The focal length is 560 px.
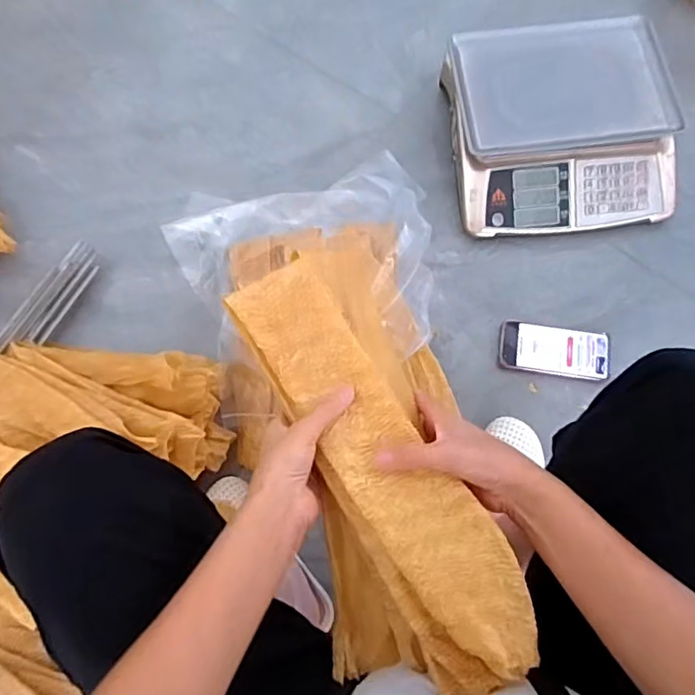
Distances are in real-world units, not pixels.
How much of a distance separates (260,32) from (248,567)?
3.223ft

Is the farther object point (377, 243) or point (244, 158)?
point (244, 158)

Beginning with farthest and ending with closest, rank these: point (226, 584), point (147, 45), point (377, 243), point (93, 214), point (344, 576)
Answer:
point (147, 45)
point (93, 214)
point (377, 243)
point (344, 576)
point (226, 584)

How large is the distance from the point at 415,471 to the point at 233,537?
147 millimetres

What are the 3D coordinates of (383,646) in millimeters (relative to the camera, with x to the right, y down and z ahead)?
(30, 246, 462)

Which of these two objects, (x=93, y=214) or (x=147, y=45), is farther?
(x=147, y=45)

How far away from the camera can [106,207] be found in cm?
95.3

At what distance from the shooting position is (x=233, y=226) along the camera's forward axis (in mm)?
872

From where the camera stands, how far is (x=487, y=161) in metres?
0.870

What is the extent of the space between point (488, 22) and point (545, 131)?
1.135 feet

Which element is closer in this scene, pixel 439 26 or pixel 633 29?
pixel 633 29

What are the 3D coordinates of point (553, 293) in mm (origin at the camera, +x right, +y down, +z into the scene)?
(324, -85, 883)

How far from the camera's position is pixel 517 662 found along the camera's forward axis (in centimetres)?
37.4

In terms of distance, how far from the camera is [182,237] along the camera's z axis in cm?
86.2

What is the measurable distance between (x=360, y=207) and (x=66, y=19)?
726 millimetres

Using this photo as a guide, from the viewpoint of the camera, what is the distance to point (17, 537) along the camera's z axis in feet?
1.269

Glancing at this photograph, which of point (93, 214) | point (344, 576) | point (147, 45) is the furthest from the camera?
point (147, 45)

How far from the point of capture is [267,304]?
48.7cm

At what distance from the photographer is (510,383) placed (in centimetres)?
83.5

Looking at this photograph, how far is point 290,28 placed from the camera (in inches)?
40.65

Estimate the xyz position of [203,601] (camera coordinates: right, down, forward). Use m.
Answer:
(-0.094, 0.166, 0.367)

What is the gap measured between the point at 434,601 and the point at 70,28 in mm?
1199

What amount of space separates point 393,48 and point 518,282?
0.504 meters
